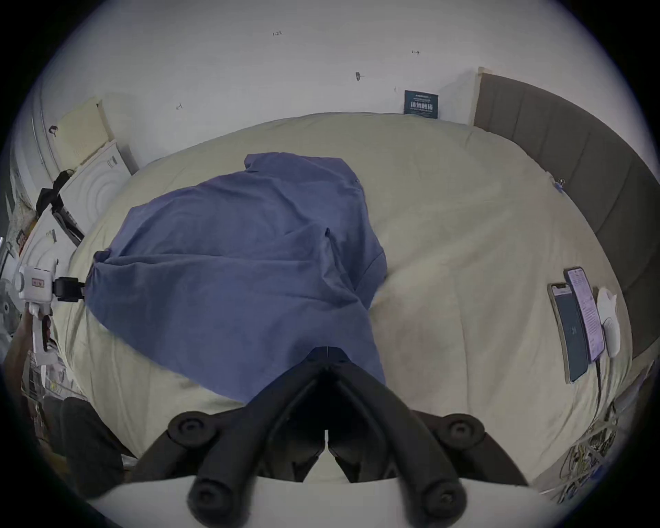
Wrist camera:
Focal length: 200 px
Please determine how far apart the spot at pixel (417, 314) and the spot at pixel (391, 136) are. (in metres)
about 0.469 metres
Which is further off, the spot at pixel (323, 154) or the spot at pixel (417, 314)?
the spot at pixel (323, 154)
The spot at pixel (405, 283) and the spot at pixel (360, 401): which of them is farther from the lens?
the spot at pixel (405, 283)
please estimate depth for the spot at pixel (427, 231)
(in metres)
about 0.219 metres
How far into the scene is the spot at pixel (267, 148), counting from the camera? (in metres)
about 0.449 metres
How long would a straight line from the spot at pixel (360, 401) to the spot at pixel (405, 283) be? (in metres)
about 0.142 metres
